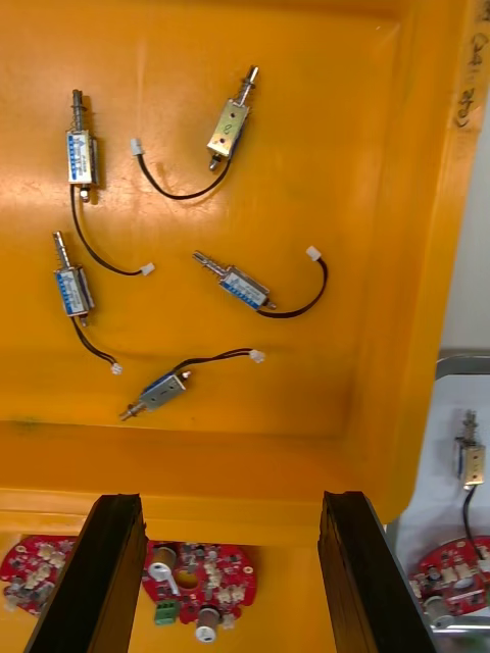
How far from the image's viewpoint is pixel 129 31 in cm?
22.8

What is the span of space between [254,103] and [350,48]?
0.209ft

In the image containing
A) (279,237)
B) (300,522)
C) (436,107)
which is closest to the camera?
(436,107)

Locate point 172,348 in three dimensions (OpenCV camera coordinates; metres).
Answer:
(-0.043, 0.021, 0.270)

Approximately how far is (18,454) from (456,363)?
0.292m

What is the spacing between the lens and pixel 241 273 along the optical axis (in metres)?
0.248

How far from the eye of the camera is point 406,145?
0.719 feet

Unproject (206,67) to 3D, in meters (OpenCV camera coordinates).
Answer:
(-0.017, -0.146, 0.233)

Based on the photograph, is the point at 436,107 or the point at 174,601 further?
the point at 174,601

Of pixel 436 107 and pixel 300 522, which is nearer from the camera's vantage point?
pixel 436 107

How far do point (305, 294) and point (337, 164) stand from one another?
0.082m

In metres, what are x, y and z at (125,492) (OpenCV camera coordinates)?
(-0.062, 0.098, 0.223)

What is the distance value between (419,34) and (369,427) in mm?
224

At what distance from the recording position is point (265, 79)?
23.5cm

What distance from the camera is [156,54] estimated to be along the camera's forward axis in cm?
23.1

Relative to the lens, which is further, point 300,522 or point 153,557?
point 153,557

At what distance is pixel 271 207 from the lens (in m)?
0.251

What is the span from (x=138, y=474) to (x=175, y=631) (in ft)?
0.599

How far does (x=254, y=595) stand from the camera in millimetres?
294

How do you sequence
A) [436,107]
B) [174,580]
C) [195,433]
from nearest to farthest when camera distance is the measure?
[436,107]
[195,433]
[174,580]

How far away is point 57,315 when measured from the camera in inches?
10.39

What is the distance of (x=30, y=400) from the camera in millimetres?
277

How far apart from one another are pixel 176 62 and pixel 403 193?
151 mm
